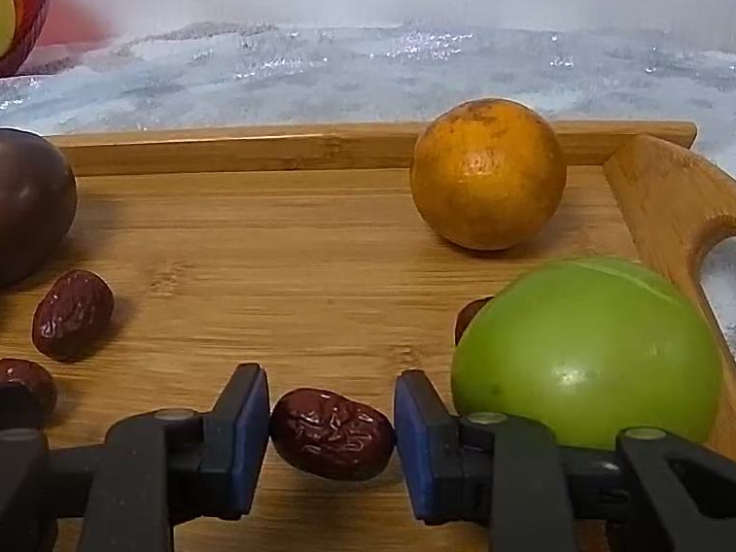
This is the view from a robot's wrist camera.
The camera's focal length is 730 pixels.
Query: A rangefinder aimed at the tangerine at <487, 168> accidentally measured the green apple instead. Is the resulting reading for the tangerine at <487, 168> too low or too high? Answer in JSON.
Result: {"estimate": "too low"}
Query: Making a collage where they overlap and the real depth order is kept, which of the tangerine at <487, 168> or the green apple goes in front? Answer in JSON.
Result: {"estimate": "the green apple"}
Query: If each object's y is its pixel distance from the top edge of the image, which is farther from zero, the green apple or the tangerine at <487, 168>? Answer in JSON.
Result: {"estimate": "the green apple"}
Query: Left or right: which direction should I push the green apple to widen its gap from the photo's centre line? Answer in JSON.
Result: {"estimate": "right"}
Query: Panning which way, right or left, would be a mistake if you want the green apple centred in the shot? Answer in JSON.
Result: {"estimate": "left"}
